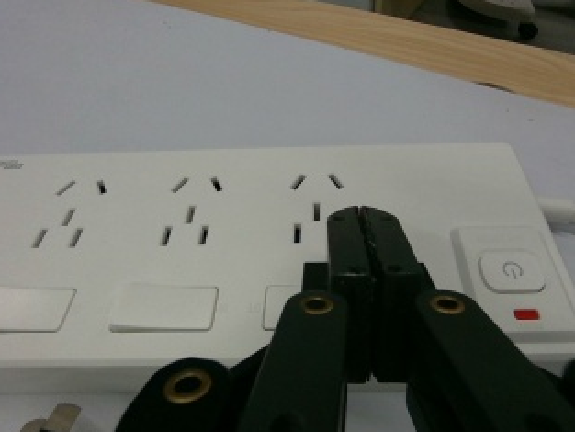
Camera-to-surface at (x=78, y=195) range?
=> Roughly 15.4 centimetres
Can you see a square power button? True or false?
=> True
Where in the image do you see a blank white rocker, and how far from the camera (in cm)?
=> (x=162, y=307), 12.0 centimetres
